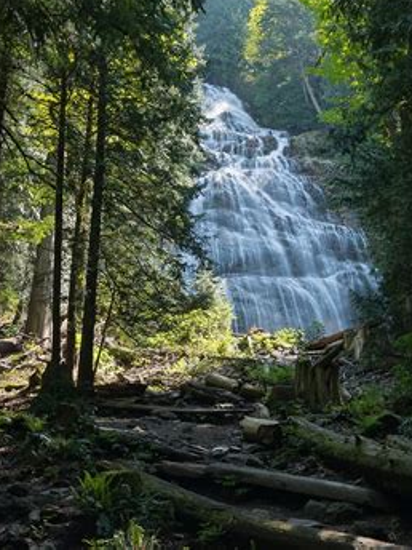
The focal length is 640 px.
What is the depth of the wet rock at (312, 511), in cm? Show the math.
Edges: (302, 506), (326, 512)
True span ≈ 23.0 cm
Span in the image = √((326 − 302)² + (512 − 506)²) = 25 px
Depth = focal length × true span ÷ span in the image = 640 × 23.0 ÷ 25 = 588.8 cm
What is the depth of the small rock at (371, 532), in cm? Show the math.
Edges: (352, 526), (389, 534)
True span ≈ 33.8 cm
Span in the image = √((389 − 352)² + (534 − 526)²) = 38 px
Depth = focal length × true span ÷ span in the image = 640 × 33.8 ÷ 38 = 569.3 cm
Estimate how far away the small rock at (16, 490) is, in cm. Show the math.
Edges: (6, 490), (30, 490)
True span ≈ 23.1 cm
Span in the image = 30 − 6 = 24 px
Depth = focal length × true span ÷ span in the image = 640 × 23.1 ÷ 24 = 616.0 cm
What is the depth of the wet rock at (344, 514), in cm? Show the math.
Edges: (325, 513), (362, 513)
True span ≈ 35.2 cm
Span in the image = 362 − 325 = 37 px
Depth = focal length × true span ÷ span in the image = 640 × 35.2 ÷ 37 = 608.9 cm
